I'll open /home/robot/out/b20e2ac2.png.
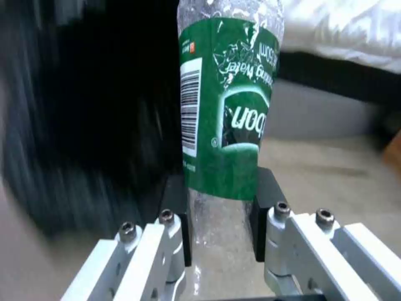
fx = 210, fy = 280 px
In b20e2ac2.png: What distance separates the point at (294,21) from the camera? Estimated at 0.618 m.
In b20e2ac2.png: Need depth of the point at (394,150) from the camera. About 1.026 m from the camera.
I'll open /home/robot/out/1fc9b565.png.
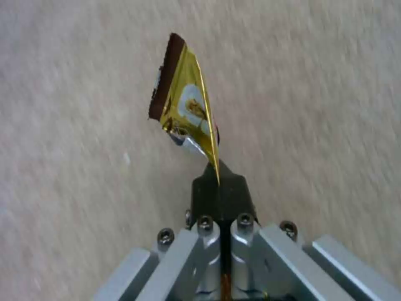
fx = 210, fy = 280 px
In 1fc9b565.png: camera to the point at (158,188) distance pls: Roughly 0.141 m.
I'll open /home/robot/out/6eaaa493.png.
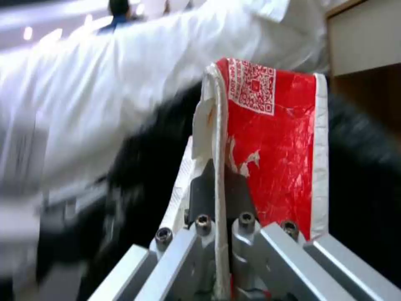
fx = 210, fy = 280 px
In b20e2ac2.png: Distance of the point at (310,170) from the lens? Depth: 0.812 m.
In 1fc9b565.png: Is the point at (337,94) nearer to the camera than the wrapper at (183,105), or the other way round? The wrapper at (183,105) is closest.
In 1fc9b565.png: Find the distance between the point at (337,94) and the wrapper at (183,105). Just about 0.122 m.
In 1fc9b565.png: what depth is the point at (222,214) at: Roughly 0.096 m from the viewpoint.
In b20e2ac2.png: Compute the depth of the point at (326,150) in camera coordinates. It's about 0.951 m away.
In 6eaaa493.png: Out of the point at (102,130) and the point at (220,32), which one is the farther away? I'd go with the point at (220,32).
